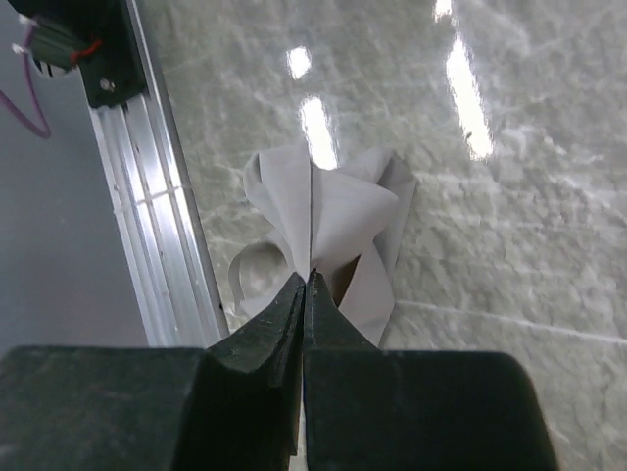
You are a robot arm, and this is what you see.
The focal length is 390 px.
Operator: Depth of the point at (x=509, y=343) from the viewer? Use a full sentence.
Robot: In this image, the depth of the point at (x=509, y=343) is roughly 11.7 inches.
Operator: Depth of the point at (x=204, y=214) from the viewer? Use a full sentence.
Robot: In this image, the depth of the point at (x=204, y=214) is roughly 14.8 inches.
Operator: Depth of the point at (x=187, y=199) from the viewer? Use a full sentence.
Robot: In this image, the depth of the point at (x=187, y=199) is roughly 15.0 inches.
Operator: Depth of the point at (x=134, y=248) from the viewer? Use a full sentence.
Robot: In this image, the depth of the point at (x=134, y=248) is roughly 15.8 inches.
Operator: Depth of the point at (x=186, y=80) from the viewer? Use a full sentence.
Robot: In this image, the depth of the point at (x=186, y=80) is roughly 14.7 inches.
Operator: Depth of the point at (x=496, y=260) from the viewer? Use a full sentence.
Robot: In this image, the depth of the point at (x=496, y=260) is roughly 11.7 inches.
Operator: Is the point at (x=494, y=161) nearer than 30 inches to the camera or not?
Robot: Yep
